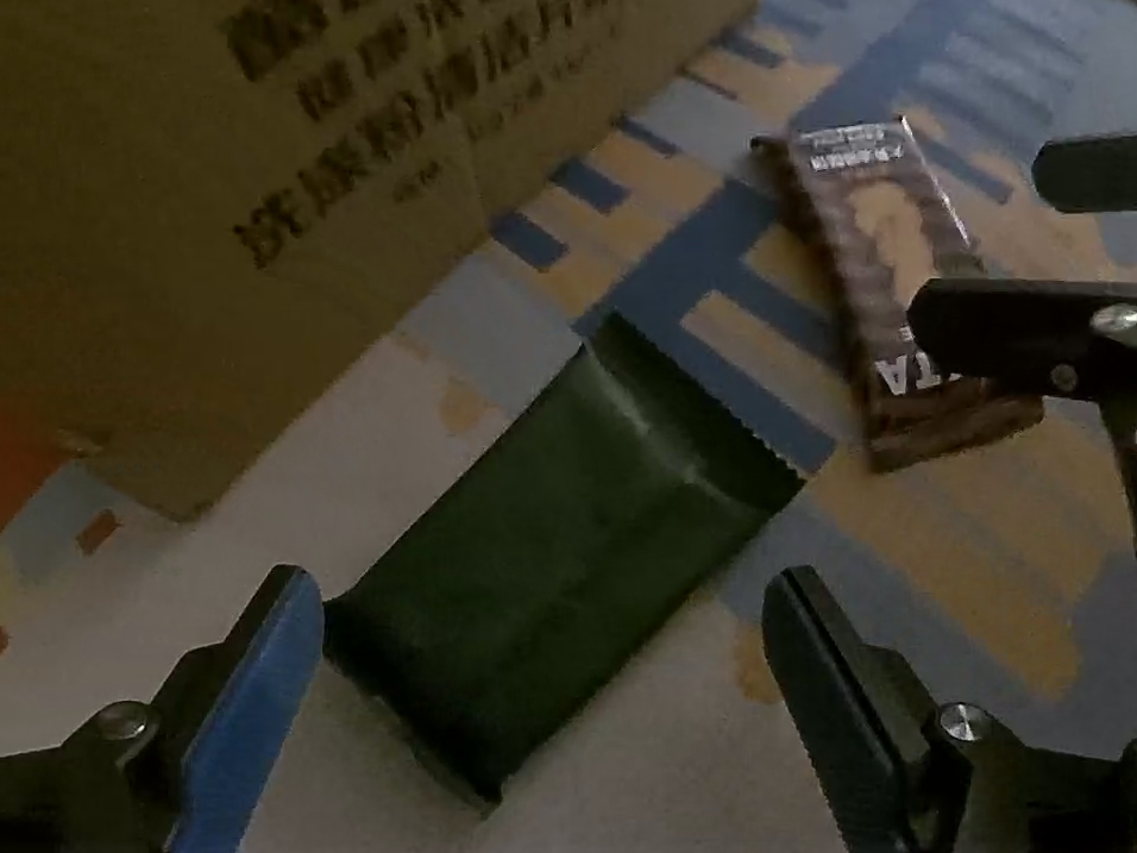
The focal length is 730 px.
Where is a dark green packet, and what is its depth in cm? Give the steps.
Pixel: (514, 600)
Opposite edges: (468, 472), (642, 642)
Span in the image = √((642 − 468)² + (642 − 472)²) = 243 px
Actual span ≈ 4.6 cm
Distance = focal length × actual span / span in the image = 730 × 4.6 / 243 = 13.8 cm
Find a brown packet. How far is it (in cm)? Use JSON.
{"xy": [864, 198], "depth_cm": 16.2}
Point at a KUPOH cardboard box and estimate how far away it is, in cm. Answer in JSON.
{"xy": [144, 74], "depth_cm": 8.4}
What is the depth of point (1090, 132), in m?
0.175
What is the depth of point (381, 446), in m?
0.161
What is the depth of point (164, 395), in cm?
12.5
